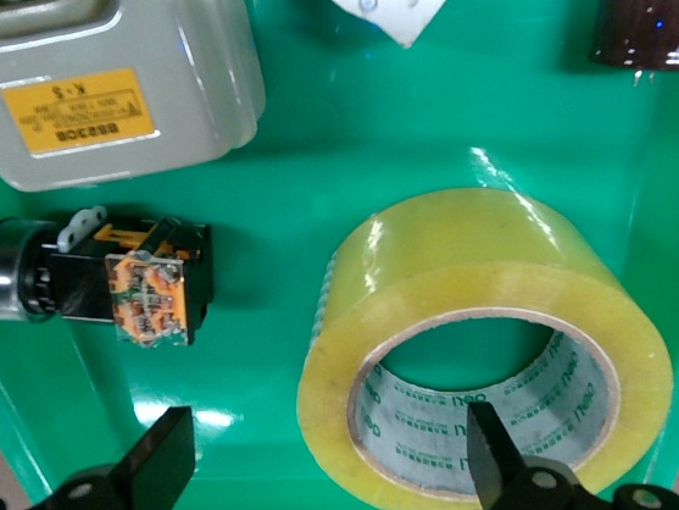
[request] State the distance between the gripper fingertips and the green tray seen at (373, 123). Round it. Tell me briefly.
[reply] Looks like 10 centimeters.
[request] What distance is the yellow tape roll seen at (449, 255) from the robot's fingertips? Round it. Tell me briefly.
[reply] The fingertips are 8 centimeters from the yellow tape roll seen at (449, 255).
